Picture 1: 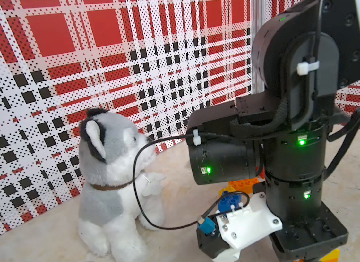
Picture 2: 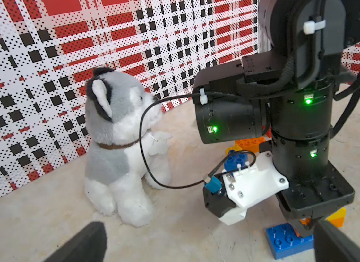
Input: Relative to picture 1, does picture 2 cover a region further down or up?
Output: down
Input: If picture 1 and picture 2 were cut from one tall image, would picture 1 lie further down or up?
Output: up
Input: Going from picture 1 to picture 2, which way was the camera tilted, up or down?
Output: down
